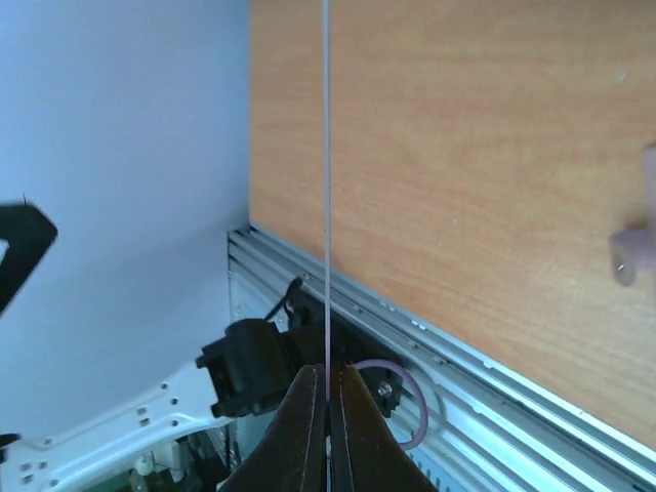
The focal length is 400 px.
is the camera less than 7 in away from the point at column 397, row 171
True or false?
False
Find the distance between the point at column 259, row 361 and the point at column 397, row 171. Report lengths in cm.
21.3 cm
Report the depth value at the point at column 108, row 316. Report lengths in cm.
It's 61.9 cm away.
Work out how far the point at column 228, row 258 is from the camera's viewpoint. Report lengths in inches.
Somewhere near 28.0 in.
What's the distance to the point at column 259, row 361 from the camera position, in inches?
The point at column 259, row 361 sits about 14.6 in away.
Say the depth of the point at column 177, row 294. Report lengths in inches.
Approximately 26.6 in.
